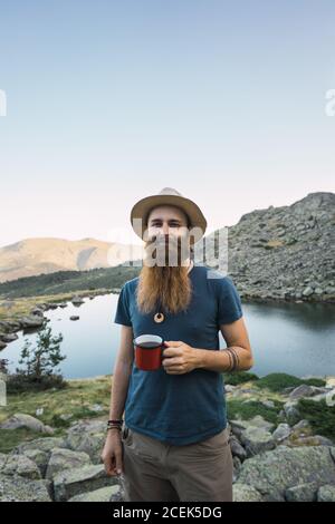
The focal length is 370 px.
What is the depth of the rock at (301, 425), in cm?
714.1
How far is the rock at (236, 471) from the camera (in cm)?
567.6
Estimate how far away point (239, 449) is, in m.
6.06
